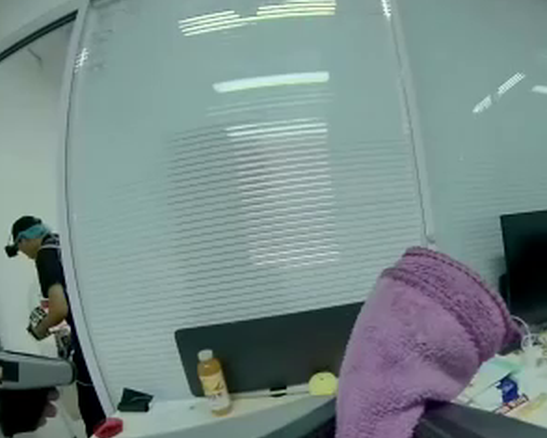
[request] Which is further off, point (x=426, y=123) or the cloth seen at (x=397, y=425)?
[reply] point (x=426, y=123)
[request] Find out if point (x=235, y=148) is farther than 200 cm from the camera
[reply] no
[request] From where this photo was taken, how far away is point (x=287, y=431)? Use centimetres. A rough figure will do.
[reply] 7
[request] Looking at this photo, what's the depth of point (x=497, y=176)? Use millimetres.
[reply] 788
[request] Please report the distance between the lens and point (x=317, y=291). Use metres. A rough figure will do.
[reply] 0.85
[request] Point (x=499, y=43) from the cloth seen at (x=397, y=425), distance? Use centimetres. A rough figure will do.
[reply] 140
